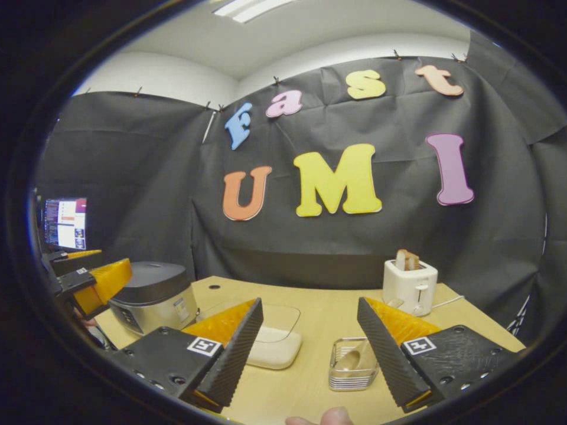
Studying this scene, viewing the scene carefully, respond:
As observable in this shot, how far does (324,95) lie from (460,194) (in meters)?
0.828

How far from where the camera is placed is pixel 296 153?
88.2 cm

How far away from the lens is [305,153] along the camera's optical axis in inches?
33.48

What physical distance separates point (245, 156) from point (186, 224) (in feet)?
2.122

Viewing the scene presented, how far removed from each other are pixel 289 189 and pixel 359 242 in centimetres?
40.4

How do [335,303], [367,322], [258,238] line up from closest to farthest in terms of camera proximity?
[367,322] → [335,303] → [258,238]

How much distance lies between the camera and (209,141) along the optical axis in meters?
1.286

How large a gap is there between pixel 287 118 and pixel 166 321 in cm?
110.4

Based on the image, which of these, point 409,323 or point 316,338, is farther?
point 316,338

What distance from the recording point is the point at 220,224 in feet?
3.576

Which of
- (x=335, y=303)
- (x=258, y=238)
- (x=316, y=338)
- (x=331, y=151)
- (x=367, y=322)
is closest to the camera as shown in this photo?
(x=367, y=322)

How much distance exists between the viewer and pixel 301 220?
32.19 inches

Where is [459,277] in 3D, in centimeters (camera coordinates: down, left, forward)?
(26.3, -65.9, 46.1)

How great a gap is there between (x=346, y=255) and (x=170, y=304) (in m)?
0.618

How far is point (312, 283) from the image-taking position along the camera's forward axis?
2.498ft

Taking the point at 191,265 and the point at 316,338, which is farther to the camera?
the point at 191,265

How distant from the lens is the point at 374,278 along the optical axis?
638 millimetres

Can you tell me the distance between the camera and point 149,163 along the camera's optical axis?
0.988 m

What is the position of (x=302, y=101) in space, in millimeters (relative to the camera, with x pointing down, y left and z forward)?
(-706, -79, 913)

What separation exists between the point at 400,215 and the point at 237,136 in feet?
3.533

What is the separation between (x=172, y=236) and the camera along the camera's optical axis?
1106 millimetres

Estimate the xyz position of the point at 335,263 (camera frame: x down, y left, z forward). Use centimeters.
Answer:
(22.5, -20.1, 71.7)
